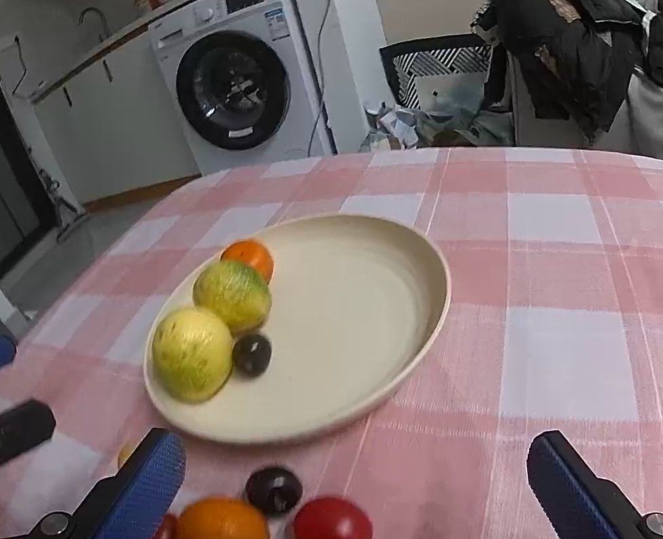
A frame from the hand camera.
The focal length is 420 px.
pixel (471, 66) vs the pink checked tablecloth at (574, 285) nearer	pink checked tablecloth at (574, 285)
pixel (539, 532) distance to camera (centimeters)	12.9
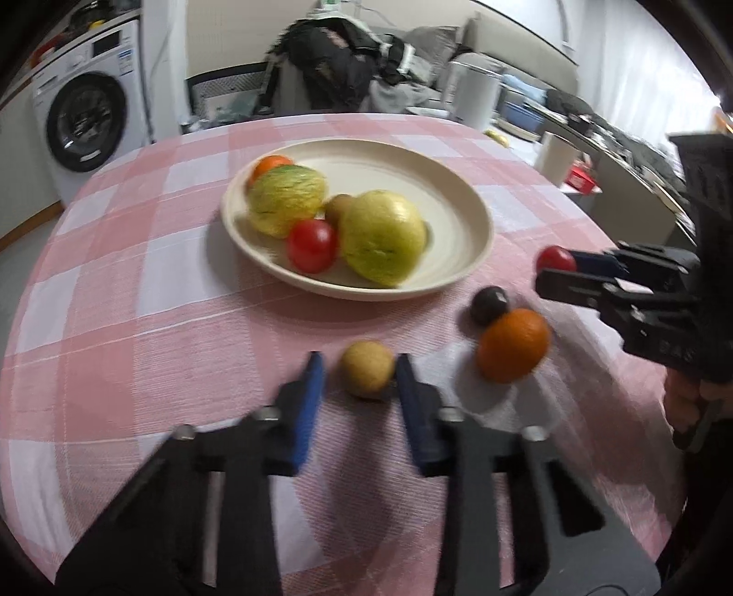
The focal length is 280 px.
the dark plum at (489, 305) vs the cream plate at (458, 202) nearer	dark plum
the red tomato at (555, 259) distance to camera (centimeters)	15.2
